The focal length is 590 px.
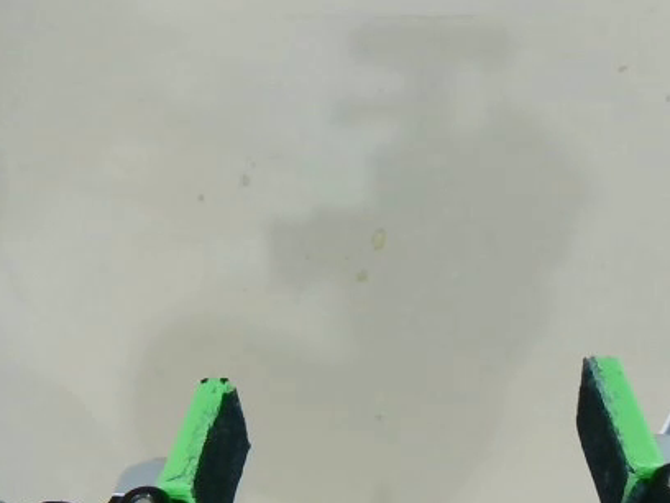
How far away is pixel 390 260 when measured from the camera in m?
0.329

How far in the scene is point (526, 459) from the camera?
36.2 centimetres

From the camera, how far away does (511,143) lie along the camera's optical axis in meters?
0.310

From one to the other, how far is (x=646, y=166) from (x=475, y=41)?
0.125 meters

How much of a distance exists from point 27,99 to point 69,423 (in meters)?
0.207

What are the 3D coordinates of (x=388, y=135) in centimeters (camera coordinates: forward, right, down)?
(31.1, 2.8, -6.1)

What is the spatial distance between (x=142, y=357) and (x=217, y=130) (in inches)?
5.66

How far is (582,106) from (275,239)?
18.6 cm

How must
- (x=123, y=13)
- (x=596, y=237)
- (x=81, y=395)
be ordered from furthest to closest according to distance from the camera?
1. (x=81, y=395)
2. (x=596, y=237)
3. (x=123, y=13)

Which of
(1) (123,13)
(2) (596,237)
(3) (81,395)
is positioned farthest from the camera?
(3) (81,395)

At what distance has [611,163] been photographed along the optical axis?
12.24 inches

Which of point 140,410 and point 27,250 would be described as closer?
point 27,250

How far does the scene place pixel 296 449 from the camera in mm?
361

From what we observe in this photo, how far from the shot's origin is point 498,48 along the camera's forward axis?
0.297 m

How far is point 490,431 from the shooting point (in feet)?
1.169

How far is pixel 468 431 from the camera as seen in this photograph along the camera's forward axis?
1.169ft

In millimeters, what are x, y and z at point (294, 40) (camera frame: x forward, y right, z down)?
(299, -23, -110)

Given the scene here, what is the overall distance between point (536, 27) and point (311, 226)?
16.4 cm

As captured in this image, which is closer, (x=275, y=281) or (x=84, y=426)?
(x=275, y=281)

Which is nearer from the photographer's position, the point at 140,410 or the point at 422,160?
the point at 422,160

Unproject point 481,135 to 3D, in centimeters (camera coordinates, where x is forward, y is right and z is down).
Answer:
(31.0, 7.8, -6.3)

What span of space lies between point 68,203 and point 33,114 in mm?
56

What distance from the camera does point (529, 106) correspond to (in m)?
0.304
